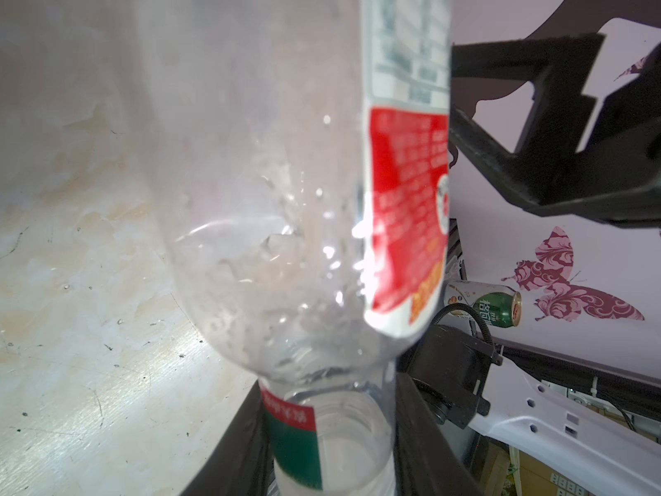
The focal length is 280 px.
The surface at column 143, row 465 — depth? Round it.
22cm, roughly.

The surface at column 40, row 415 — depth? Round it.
18cm, roughly.

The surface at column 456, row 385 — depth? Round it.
27cm, roughly.

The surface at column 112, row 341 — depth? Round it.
20cm, roughly.

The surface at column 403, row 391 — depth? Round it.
9cm, roughly.

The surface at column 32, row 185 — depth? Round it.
17cm, roughly.

